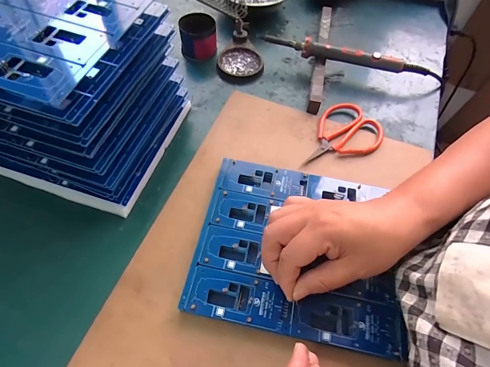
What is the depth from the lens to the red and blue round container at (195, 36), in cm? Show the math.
Edge pixels: (198, 12), (198, 61)
Real size parallel to the image plane ≈ 7.1 cm
Size in the image = 61 - 12 = 49 px
Focal length ≈ 300 px
Depth = focal length · real size / size in the image = 300 · 7.1 / 49 = 43.5 cm
